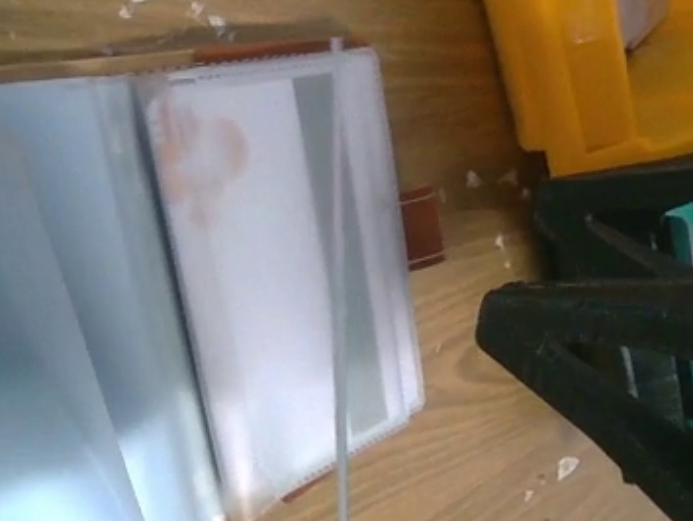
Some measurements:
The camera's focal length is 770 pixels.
The depth of the spot at pixel column 296, row 253 is 17.2cm.
In this image, the depth of the spot at pixel column 386, row 55 is roughly 21.8cm.
Measured from the camera, the farther of the spot at pixel column 49, row 104 and the spot at pixel column 269, row 420 is the spot at pixel column 269, row 420.
As the crow flies, the spot at pixel column 302, row 169 to the spot at pixel column 386, row 55 is 6.3cm.
